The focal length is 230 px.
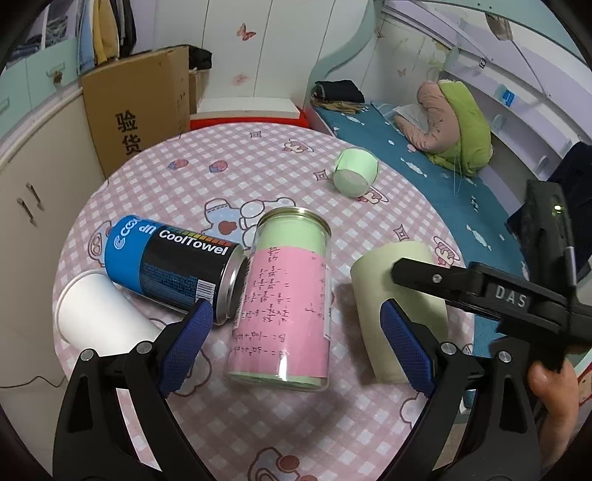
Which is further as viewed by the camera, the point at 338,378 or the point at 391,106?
the point at 391,106

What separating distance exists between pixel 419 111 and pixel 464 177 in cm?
53.6

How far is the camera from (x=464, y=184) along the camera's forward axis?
110.6 centimetres

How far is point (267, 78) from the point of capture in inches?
50.88

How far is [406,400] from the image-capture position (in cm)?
15.3

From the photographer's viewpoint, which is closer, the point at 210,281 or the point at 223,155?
the point at 210,281

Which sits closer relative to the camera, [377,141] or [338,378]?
[338,378]

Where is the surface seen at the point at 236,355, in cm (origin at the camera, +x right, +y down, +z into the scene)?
(-3.5, 6.9, 11.7)

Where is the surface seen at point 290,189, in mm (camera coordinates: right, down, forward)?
(-9, -65, 301)

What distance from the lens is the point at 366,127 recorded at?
1.247m

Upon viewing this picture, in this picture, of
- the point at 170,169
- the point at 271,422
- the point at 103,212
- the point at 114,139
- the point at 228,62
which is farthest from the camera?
the point at 228,62

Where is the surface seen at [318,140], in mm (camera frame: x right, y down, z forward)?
(42, -190, 410)

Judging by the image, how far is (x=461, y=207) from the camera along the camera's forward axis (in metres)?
0.930

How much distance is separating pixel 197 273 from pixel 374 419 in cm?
18.9

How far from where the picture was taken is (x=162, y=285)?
0.136 metres

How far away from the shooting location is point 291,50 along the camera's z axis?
1.150 meters

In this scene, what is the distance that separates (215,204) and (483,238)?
1.124m

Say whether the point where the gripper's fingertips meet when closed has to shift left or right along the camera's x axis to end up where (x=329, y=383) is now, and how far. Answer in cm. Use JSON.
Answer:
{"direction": "right", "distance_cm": 2.8}

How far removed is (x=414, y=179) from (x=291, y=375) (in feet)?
3.585

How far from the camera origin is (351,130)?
115.5 centimetres

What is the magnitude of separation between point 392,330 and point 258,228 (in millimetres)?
135

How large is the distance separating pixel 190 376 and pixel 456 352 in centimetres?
18.1

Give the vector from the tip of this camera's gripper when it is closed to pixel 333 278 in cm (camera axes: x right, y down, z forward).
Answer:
(3.7, 0.7, 9.7)

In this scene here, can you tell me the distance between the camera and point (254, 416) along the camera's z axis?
0.134 m

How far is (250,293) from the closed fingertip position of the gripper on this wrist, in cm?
3.2

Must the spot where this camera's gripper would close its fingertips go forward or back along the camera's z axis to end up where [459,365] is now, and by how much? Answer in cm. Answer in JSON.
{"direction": "back", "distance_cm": 7.4}

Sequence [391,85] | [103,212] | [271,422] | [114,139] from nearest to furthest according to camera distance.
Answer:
[271,422] → [103,212] → [114,139] → [391,85]
